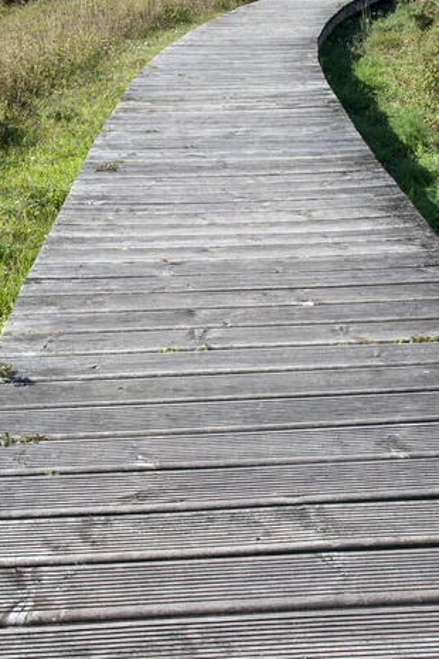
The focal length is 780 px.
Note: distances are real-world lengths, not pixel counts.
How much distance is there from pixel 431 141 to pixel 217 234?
160 inches

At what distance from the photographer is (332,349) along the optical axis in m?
2.53

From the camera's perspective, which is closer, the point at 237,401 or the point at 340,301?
the point at 237,401

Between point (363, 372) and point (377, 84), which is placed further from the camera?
point (377, 84)

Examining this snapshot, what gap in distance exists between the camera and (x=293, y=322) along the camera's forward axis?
8.93 ft

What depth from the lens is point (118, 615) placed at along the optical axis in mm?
1522

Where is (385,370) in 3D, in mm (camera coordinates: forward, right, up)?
(2382, 509, -125)

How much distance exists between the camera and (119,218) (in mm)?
3739

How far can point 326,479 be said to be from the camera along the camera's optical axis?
6.21 feet

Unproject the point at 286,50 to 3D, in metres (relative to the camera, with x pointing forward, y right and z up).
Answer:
(8.04, 0.69, 2.87)

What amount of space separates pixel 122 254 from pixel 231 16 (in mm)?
8393

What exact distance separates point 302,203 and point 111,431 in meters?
2.09

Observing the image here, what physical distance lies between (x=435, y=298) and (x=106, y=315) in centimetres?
119

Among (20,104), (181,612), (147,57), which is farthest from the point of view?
(147,57)

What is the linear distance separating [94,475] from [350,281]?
147 cm

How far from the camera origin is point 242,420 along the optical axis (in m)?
2.15

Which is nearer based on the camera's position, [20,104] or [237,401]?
[237,401]

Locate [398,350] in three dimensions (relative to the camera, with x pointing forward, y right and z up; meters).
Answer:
(2.50, 0.57, -0.07)

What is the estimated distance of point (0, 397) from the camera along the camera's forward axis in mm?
2284

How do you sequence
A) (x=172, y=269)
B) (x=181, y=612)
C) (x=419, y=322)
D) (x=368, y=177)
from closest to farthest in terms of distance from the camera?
(x=181, y=612) < (x=419, y=322) < (x=172, y=269) < (x=368, y=177)

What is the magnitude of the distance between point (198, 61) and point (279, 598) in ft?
22.4

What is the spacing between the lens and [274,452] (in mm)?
2005

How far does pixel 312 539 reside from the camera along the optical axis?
1699 millimetres
